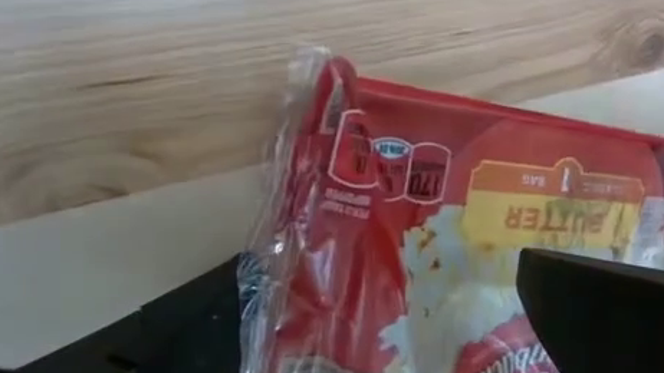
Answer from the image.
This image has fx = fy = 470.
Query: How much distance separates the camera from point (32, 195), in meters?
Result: 0.088 meters
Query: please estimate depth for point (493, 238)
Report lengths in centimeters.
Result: 12.1 centimeters
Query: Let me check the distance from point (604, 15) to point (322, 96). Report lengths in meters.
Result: 0.091 meters
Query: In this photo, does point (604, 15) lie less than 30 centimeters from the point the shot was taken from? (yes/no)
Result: yes
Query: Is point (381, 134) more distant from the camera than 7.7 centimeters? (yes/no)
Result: yes
